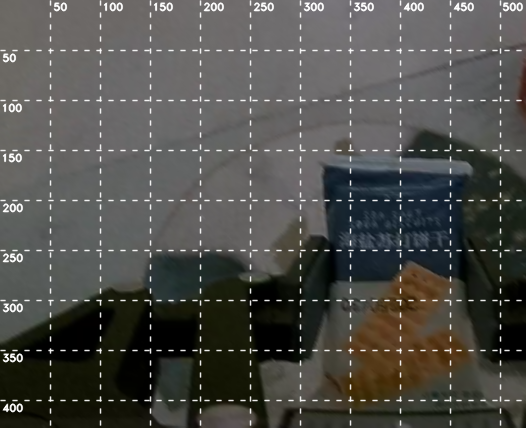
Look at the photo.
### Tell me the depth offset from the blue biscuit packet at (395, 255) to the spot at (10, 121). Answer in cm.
around 26.9 centimeters

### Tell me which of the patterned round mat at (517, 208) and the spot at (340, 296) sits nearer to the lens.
the spot at (340, 296)

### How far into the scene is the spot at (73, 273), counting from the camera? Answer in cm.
around 33.0 centimeters

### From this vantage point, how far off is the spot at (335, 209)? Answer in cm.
around 16.7 centimeters

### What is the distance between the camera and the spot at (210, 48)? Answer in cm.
around 45.0 centimeters

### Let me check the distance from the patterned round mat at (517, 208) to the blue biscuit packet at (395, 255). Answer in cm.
around 20.2 centimeters

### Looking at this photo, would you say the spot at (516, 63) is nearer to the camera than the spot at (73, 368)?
no

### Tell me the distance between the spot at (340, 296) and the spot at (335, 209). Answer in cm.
around 2.8 centimeters

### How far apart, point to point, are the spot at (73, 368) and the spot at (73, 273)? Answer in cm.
around 26.8 centimeters

